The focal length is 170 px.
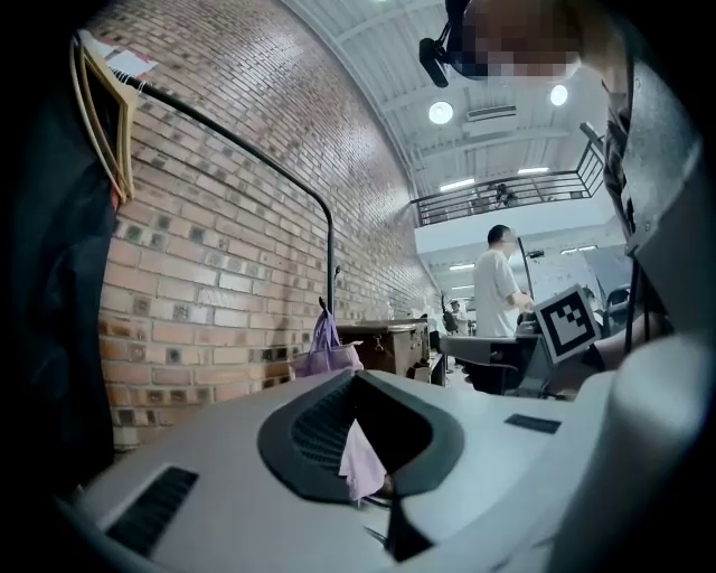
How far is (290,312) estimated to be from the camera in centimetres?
70.2

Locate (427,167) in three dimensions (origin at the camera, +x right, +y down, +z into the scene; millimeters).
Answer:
(2261, -3897, 4635)

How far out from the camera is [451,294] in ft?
18.393

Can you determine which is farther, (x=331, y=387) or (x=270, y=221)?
(x=270, y=221)

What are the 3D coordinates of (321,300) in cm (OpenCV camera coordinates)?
(-12.4, 4.8, 55.6)

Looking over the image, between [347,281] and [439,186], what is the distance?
6.066 meters

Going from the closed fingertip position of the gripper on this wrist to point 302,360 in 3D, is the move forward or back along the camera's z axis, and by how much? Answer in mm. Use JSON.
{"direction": "forward", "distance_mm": 444}

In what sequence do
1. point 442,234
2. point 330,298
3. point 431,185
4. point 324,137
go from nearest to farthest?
1. point 330,298
2. point 324,137
3. point 442,234
4. point 431,185

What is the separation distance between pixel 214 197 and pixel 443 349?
2.550 ft

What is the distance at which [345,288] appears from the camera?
42.89 inches

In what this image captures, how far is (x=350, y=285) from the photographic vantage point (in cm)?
114.4

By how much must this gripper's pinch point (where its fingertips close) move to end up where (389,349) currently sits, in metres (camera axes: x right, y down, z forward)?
(0.117, 0.203, 0.540)

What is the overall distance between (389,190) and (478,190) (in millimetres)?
2848

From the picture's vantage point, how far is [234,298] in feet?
1.648

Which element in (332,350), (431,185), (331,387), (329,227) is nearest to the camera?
(331,387)

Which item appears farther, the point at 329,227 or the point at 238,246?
the point at 329,227

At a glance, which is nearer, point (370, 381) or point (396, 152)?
point (370, 381)

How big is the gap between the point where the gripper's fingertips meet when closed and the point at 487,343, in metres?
0.156

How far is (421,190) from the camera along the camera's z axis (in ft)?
16.879

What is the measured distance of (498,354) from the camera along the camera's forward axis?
6.15 inches

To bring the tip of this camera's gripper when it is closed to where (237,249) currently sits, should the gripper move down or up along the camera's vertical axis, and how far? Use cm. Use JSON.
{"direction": "up", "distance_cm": 18.8}

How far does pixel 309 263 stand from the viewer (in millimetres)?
835

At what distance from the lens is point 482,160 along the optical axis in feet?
13.337

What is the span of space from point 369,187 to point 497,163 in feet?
19.692

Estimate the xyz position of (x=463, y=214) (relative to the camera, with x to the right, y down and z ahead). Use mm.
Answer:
(2563, -1761, 3562)

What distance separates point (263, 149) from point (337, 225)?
2.037 ft

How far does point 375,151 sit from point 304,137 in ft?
5.727
